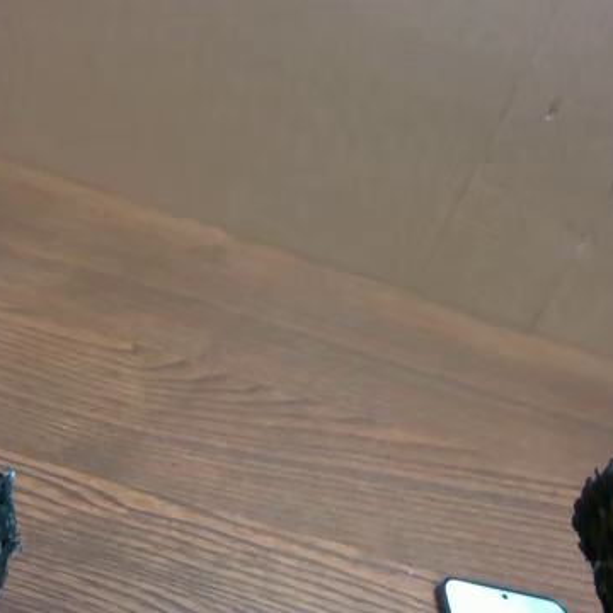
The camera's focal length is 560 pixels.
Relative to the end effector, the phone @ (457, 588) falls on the right.
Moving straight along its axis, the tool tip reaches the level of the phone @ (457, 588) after 13 cm.
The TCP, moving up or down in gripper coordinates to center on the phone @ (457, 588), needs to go 19 cm down.
